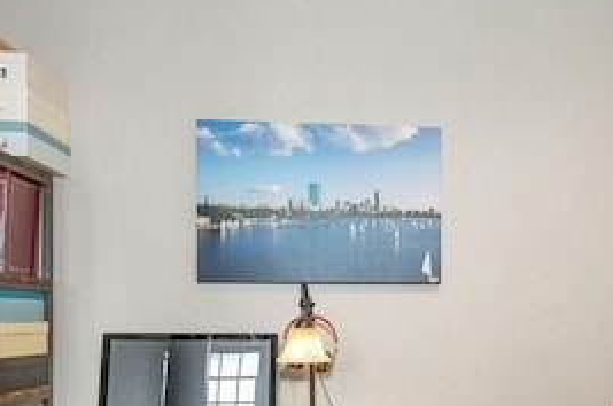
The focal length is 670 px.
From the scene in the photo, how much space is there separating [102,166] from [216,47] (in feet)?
2.03

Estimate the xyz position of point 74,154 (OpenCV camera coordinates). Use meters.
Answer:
(-0.82, -0.15, 2.73)

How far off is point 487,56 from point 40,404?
2.14m

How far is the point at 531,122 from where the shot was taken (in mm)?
2632

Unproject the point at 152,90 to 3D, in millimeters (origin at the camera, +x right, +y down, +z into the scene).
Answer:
(-542, -395, 2751)

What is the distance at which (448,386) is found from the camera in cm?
250

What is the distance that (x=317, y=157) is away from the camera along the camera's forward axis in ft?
8.63

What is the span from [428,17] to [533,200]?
83 cm

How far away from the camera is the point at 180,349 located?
251 centimetres

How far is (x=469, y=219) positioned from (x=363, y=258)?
1.46 ft

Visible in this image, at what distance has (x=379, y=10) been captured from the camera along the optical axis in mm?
2733

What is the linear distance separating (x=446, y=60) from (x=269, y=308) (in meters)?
1.19

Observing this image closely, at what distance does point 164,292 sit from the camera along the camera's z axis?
8.64ft

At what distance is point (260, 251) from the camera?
260 centimetres

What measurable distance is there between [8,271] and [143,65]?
3.00 feet

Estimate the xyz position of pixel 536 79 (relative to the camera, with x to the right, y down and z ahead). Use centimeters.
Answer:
(93, -49, 266)

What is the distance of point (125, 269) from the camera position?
265 centimetres

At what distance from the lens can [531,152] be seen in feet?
8.57
